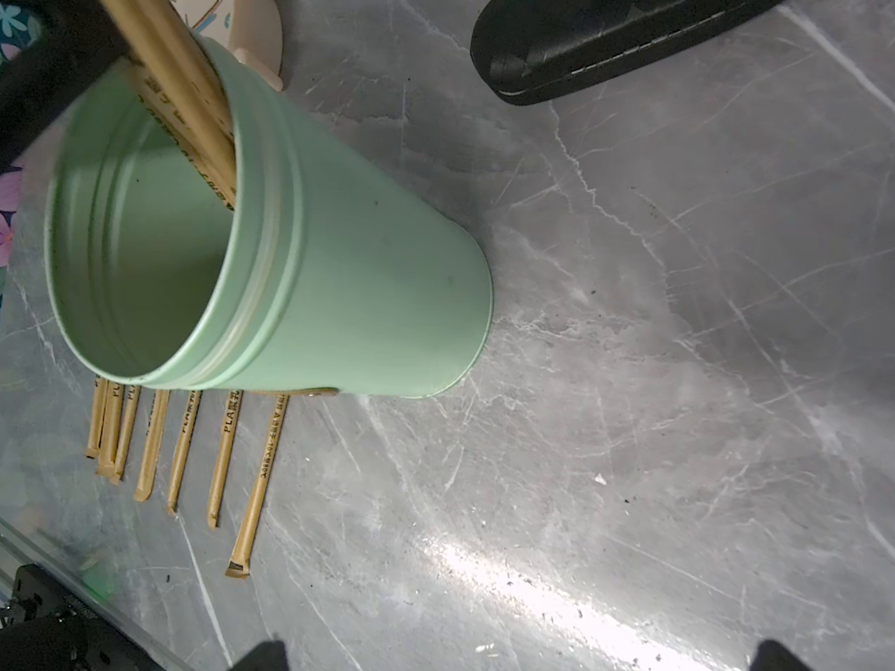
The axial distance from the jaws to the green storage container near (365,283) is 0.110 metres.
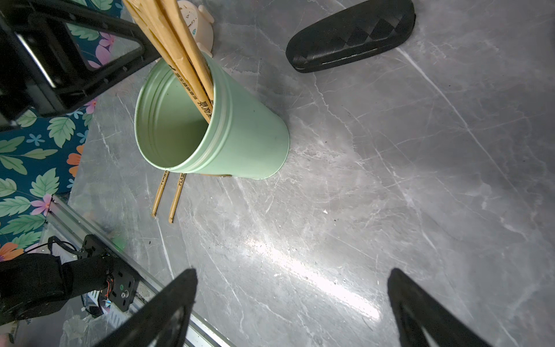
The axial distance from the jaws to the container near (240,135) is 0.122 metres.
